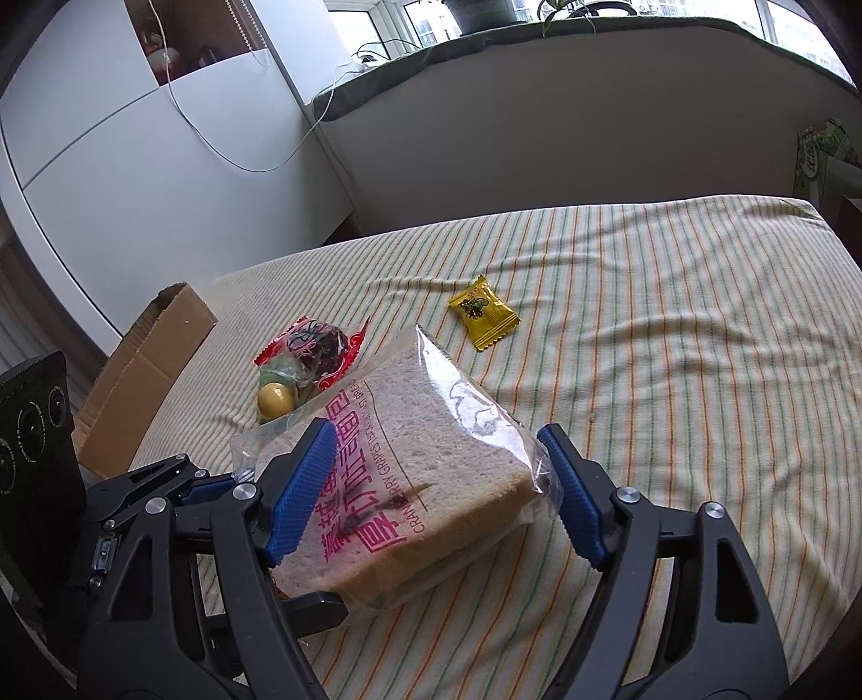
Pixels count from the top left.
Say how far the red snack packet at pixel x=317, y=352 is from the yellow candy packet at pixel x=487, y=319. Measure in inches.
4 inches
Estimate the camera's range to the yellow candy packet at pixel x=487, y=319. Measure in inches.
7 inches
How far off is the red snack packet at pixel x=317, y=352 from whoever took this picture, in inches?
7 inches
